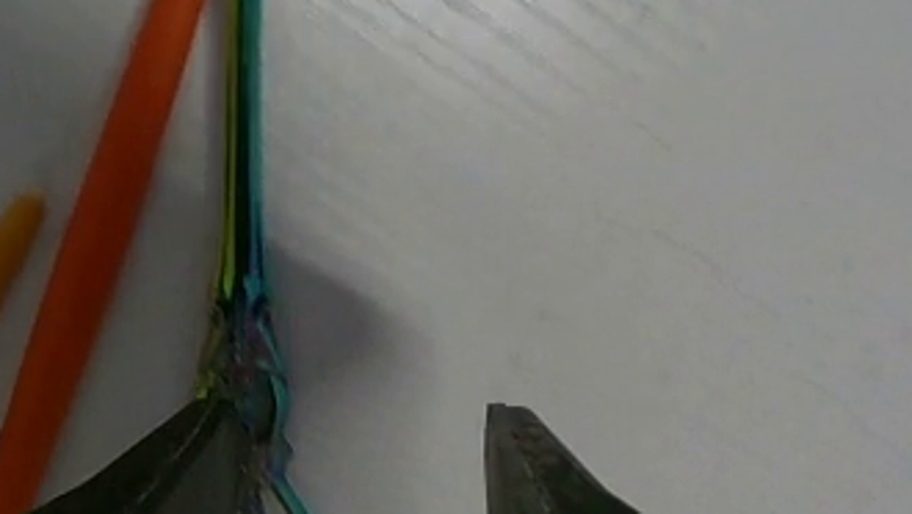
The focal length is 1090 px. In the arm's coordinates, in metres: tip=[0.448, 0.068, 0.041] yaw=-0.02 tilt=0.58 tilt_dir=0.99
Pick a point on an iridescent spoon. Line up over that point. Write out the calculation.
Iridescent spoon: at (247, 48)
Where the gripper would land: (312, 354)
Error right in the picture ≈ -0.009 m
Error up in the picture ≈ 0.049 m
Picture right, in the arm's axes = (cos(yaw), sin(yaw)) = (cos(-0.02), sin(-0.02)) = (1.000, -0.020)
Picture up, in the arm's axes = (-sin(yaw), cos(yaw)) = (0.020, 1.000)
Move = error right · picture right + error up · picture up = -0.009 · (1.000, -0.020) + 0.049 · (0.020, 1.000) = (-0.008, 0.049) m
Goal = tip + move = (0.448, 0.068) + (-0.008, 0.049) = (0.440, 0.117) m
Distance to move = √((-0.008)² + 0.049²) = 0.050 m
Lined up already (within 0.02 m)? 0.050 ≥ 0.02, so no
